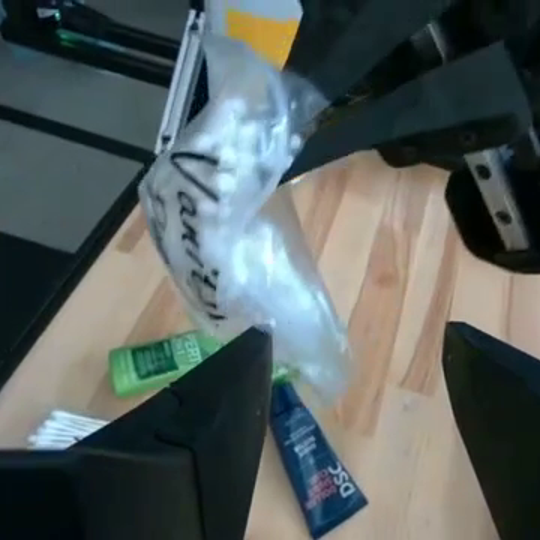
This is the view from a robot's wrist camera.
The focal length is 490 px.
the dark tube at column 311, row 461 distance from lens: 34.6 centimeters.
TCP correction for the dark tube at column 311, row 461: Left: 2.0 centimeters and down: 19.2 centimeters.
